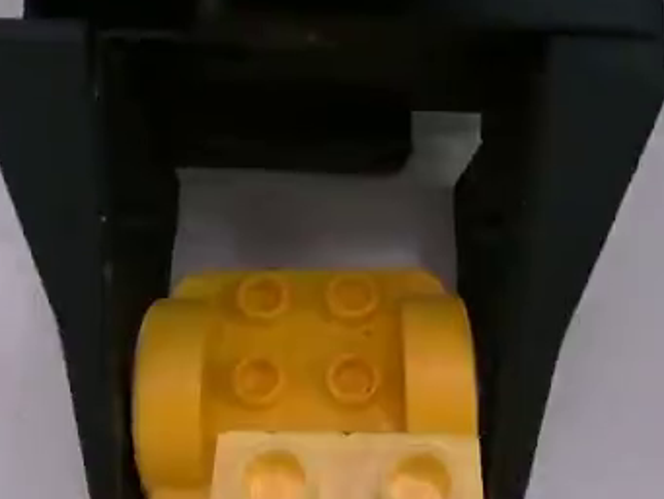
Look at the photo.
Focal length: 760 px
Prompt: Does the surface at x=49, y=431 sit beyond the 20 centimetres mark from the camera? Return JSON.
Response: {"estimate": false}

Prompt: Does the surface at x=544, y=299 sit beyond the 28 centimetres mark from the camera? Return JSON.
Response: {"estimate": false}

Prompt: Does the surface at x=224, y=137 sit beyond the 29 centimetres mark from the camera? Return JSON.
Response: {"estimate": false}

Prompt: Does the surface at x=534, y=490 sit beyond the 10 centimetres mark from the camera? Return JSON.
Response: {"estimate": true}

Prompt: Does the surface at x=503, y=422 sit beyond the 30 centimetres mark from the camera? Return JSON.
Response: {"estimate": false}

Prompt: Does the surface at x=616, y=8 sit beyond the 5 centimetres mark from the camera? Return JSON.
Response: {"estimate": true}

